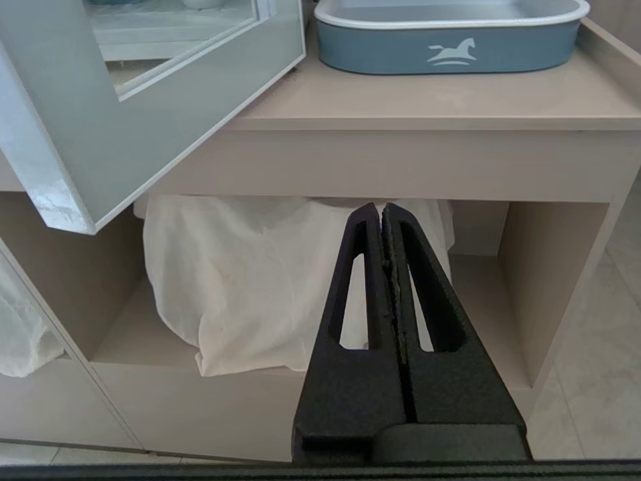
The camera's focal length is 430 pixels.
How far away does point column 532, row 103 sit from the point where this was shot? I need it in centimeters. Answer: 43.8 centimeters
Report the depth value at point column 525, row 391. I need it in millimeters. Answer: 734 millimeters
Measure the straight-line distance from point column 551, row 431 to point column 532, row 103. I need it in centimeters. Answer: 100.1 centimeters
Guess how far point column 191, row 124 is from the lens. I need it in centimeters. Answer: 36.2 centimeters
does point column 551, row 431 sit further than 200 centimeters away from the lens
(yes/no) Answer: No
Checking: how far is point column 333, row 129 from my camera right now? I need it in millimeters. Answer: 450 millimeters
